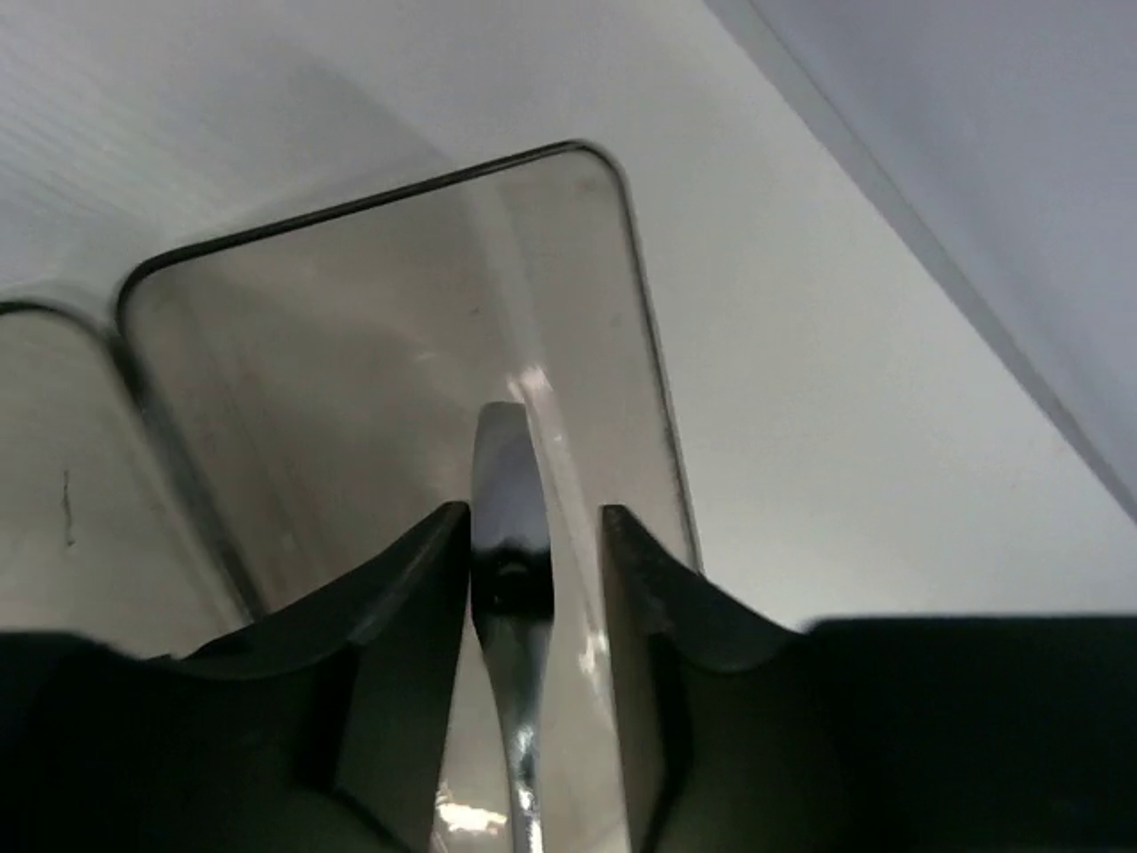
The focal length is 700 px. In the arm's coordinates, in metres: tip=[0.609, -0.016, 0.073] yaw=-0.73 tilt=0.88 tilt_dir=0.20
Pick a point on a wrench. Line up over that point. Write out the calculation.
Wrench: at (510, 482)
Spot straight below the gripper: (452, 475)
Error right in the picture ≈ -0.017 m (as if seen from straight overhead; perspective puts the point's pixel right of the landing spot)
Error up in the picture ≈ 0.014 m
Picture right, in the arm's axes = (cos(yaw), sin(yaw)) = (cos(-0.73), sin(-0.73)) = (0.745, -0.667)
Picture up, in the arm's axes = (-sin(yaw), cos(yaw)) = (0.667, 0.745)
Move = error right * picture right + error up * picture up = -0.017 * (0.745, -0.667) + 0.014 * (0.667, 0.745) = (-0.003, 0.022) m
New position = tip + move = (0.609, -0.016) + (-0.003, 0.022) = (0.606, 0.006) m
Distance to move = sqrt((-0.003)^2 + 0.022^2) = 0.022 m
Lined up before moving (within 0.02 m)? 0.022 >= 0.02, so no
